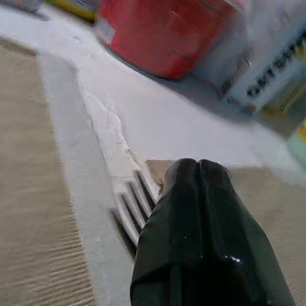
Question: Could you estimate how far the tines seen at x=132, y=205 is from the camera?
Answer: 11.5 cm

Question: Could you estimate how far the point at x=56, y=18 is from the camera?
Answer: 23.8 cm

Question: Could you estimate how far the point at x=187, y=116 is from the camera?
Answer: 21.7 cm

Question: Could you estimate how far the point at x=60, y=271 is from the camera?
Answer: 8.1 cm

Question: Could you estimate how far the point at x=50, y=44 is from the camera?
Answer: 19.5 cm

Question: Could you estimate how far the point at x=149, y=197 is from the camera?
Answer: 12.3 cm

